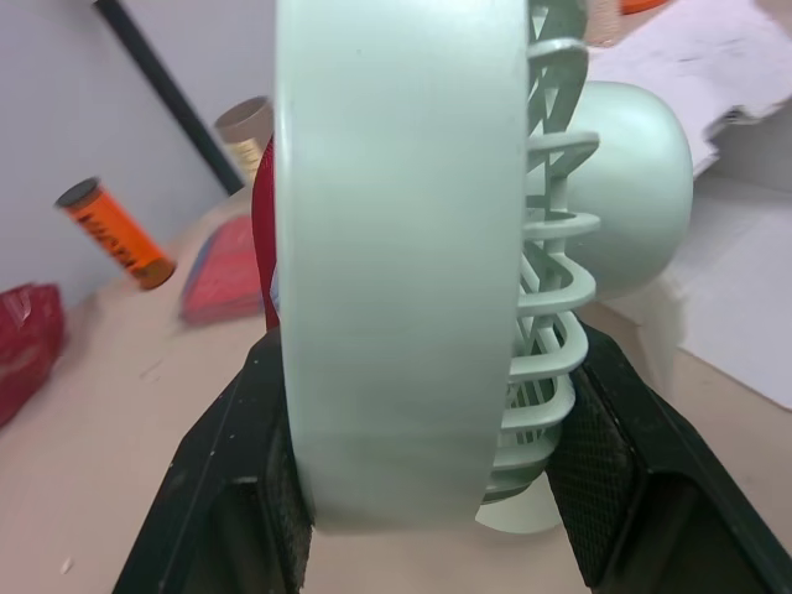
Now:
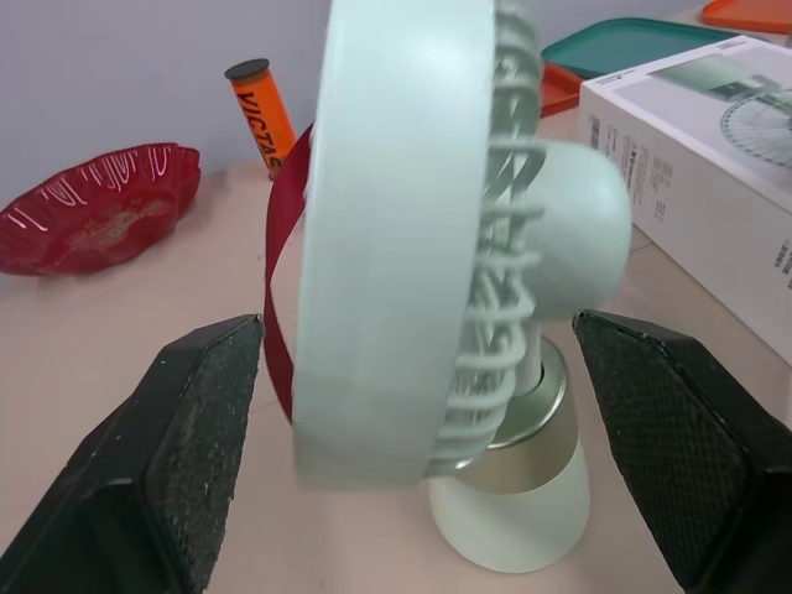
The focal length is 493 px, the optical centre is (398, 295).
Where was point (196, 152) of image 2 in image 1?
[54, 287]
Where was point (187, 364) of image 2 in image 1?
on the gripper
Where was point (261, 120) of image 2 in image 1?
[111, 237]
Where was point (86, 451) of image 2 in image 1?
on the gripper
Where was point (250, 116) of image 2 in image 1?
[98, 237]
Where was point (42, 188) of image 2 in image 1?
out of view
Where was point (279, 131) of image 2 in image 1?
[134, 242]
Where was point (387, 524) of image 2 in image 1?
out of view
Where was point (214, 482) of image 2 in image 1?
on the gripper
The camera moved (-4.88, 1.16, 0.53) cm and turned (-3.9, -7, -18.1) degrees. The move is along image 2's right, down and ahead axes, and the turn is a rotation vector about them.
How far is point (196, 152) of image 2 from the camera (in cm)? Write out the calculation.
In image 1: (54, 287)
Lens distortion: small
With the camera's turn undone = (54, 287) rotated by (3.9, 7, 18.1) degrees = (156, 164)
Parallax in x = 156 − 196 = -40 px
Pixels from centre = 156 − 398 = -242 px
Depth = (focal length × move right − pixels from centre × move ahead) / parallax = (493 × (-4.88) − (-242) × 0.53) / (-40) = (-2405.84 − (-128.26)) / (-40) = -2277.58 / (-40) = 56.9 cm
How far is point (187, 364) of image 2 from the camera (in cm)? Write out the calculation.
In image 1: it moves with the camera, so can't triangulate
Depth ≈ 7.1 cm
